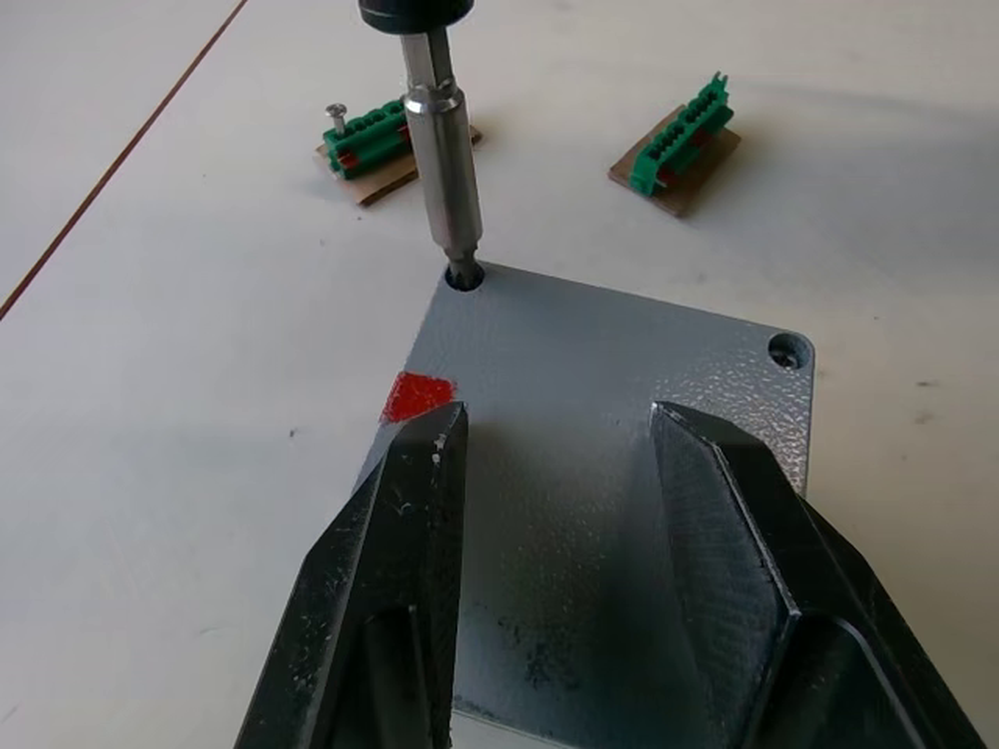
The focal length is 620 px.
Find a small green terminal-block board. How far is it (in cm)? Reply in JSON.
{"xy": [664, 159], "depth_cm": 18.9}
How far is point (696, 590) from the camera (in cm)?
8.0
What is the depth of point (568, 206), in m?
0.200
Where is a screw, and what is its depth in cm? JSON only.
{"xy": [334, 110], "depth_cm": 18.5}
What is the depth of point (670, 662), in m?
0.083
